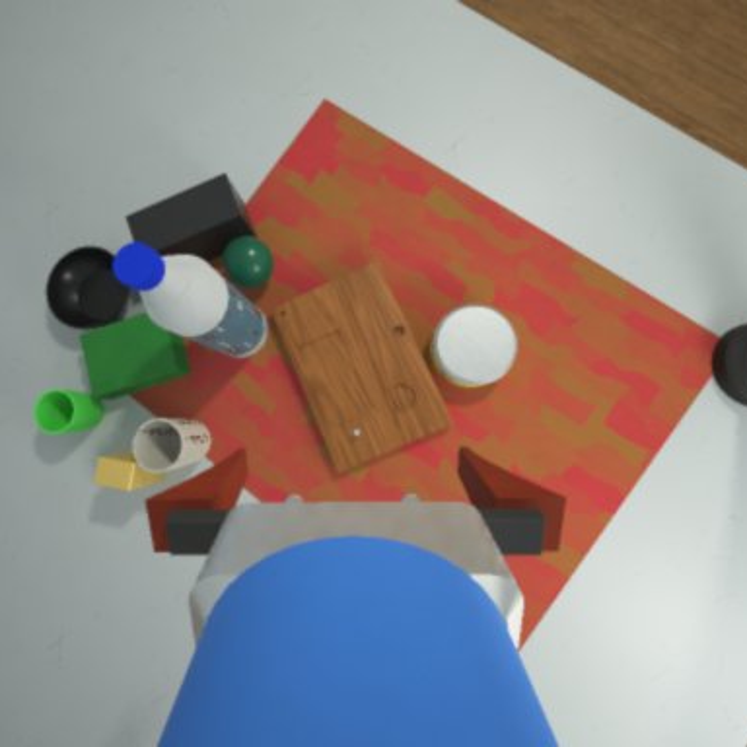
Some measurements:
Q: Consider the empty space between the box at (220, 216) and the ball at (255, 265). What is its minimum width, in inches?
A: about 0.3 in
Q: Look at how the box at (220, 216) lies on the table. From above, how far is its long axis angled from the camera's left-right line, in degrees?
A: about 22 degrees
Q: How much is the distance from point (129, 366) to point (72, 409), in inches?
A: about 4.1 in
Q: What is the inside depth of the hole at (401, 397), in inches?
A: about 0.2 in
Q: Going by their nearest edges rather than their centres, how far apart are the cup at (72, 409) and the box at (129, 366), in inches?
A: about 0.4 in
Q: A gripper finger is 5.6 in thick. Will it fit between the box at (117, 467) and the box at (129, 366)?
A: nope
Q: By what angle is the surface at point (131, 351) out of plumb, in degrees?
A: about 90 degrees
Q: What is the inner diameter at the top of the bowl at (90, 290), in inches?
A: about 3.7 in
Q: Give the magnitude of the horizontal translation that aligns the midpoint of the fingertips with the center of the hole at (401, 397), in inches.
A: about 2.0 in
